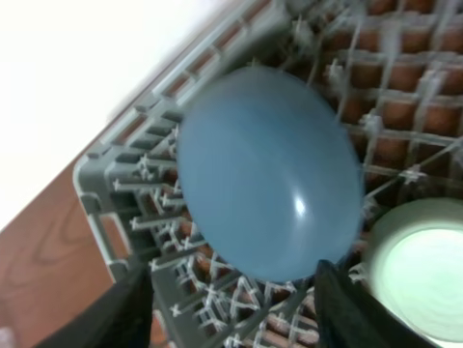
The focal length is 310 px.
Quick one: lateral offset from the jaws to the light blue cup (inches)? A rough figure will do.
Right by 1 inch
How much farther forward along the approach axis is the light blue cup than the fingertips (inches)? A rough figure will do.
5 inches
